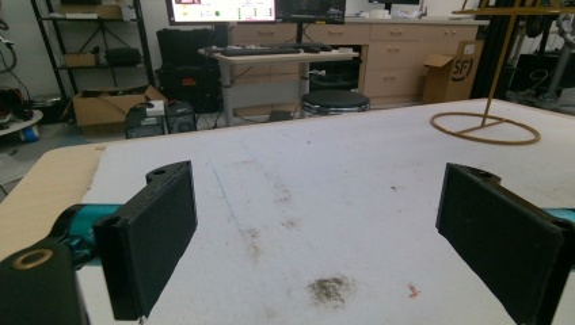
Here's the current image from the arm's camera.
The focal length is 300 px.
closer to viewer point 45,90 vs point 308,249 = Point 308,249.
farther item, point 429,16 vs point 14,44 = Point 429,16.
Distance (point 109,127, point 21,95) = 3 feet.
